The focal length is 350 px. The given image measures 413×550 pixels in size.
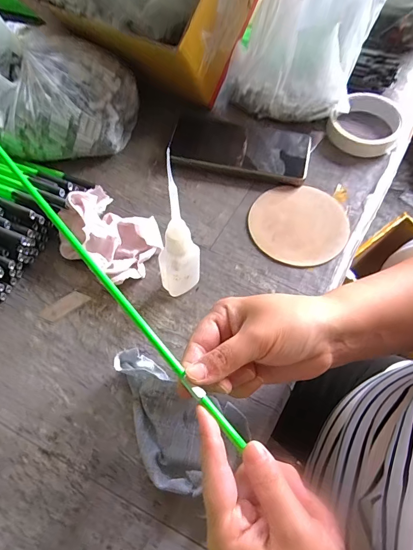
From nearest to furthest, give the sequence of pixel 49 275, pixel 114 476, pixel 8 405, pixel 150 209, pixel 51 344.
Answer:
pixel 114 476 → pixel 8 405 → pixel 51 344 → pixel 49 275 → pixel 150 209

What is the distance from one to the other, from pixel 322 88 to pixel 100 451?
0.47 metres

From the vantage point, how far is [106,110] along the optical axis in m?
0.43

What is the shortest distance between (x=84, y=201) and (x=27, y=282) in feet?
0.32

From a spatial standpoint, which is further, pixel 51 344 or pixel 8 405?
pixel 51 344

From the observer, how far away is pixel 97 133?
425 millimetres

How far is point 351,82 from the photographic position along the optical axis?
504 millimetres

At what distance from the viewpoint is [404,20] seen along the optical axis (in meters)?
0.55

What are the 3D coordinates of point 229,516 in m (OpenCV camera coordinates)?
(0.012, 0.134, 0.164)

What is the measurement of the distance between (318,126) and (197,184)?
0.583ft

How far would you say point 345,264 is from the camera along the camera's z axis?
1.233 ft

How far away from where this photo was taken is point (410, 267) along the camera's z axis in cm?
28.6

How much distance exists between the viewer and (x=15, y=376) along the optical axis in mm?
299

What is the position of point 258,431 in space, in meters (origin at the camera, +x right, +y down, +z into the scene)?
(0.043, 0.136, 0.270)

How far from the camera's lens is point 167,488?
0.23 m

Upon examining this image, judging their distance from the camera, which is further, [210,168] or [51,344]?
[210,168]

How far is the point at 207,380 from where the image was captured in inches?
8.19

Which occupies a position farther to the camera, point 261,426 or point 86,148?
point 86,148

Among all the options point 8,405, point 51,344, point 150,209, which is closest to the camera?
point 8,405

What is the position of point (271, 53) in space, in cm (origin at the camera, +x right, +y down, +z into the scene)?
(7.4, -24.1, 47.4)

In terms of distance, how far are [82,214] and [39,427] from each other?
0.656 ft

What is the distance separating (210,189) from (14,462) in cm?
34.0

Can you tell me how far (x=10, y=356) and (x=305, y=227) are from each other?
1.079 feet
